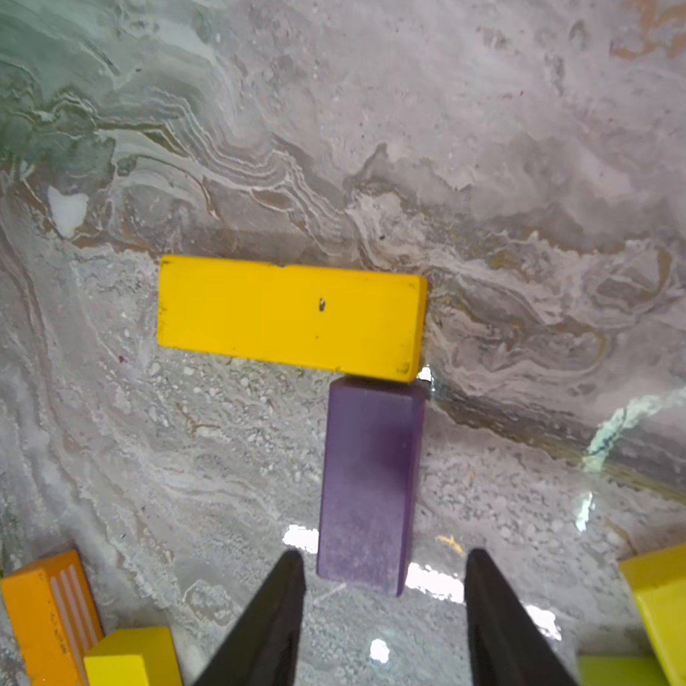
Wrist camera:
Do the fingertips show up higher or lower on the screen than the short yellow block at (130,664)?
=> higher
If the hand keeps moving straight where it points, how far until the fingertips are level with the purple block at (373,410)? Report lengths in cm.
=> 3.9 centimeters
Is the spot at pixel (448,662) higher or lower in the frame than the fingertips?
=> lower
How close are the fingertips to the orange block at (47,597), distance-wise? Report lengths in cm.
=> 15.7 centimeters
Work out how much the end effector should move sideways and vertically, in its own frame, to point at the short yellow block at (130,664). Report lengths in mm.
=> 96 millimeters to the left, 83 millimeters down
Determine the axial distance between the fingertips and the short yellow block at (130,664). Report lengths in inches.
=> 0.9 inches
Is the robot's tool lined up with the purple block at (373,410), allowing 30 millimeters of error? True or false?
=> true
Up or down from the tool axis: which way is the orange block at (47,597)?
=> down
